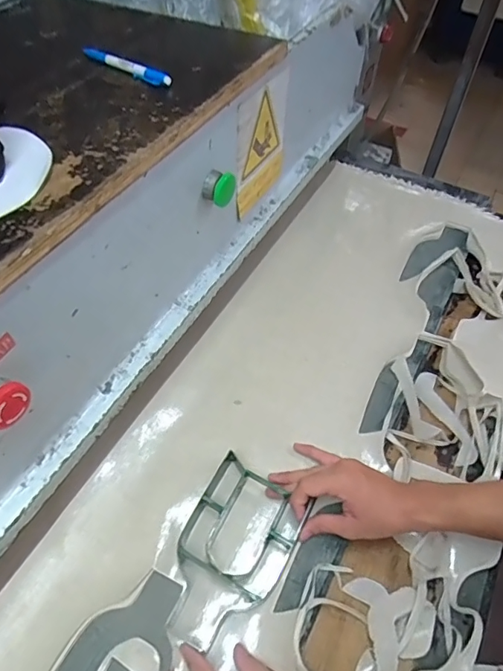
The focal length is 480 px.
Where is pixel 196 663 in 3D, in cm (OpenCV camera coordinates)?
(-4.9, 29.3, 42.6)

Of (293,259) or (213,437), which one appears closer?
(213,437)

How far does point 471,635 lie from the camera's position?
465mm

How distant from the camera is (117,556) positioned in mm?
511

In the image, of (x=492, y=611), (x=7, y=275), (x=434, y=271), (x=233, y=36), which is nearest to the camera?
(x=7, y=275)

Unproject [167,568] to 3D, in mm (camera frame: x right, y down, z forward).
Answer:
(-90, 248, 507)

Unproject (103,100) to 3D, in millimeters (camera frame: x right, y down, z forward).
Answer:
(-151, -238, 485)

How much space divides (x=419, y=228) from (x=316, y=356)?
0.337 m

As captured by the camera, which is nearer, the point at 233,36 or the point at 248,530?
the point at 248,530

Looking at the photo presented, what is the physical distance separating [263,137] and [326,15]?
20.0cm

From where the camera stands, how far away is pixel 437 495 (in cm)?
49.0

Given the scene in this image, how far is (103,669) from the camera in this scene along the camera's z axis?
1.496 feet

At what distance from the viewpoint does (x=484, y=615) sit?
1.546ft

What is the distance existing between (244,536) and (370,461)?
0.172 metres

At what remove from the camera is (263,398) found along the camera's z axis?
62.6 cm

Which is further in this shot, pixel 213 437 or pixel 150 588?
pixel 213 437

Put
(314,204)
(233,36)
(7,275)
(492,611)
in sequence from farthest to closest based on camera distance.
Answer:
(314,204), (233,36), (492,611), (7,275)

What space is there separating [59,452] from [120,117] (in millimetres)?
336

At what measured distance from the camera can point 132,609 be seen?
0.485 metres

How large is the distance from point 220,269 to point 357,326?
0.218 metres

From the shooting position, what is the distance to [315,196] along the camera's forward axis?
0.863 m

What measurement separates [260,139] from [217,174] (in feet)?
0.379

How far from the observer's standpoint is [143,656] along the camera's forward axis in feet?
1.513
